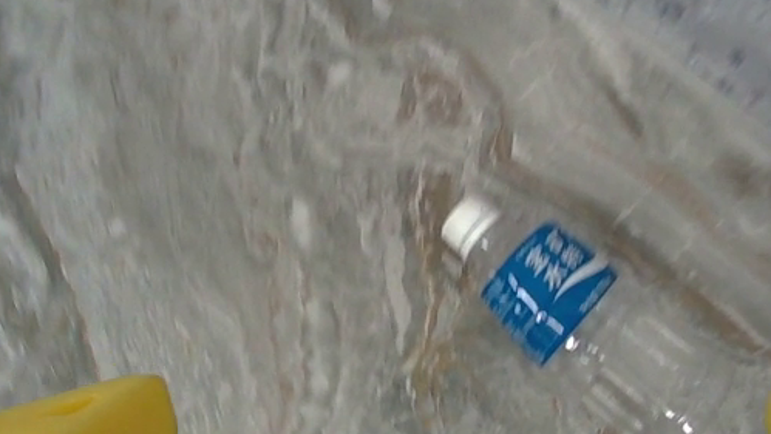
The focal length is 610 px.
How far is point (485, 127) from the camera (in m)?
0.403
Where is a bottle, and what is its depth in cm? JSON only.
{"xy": [618, 349], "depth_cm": 33.8}
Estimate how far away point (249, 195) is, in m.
0.380
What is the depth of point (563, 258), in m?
0.299
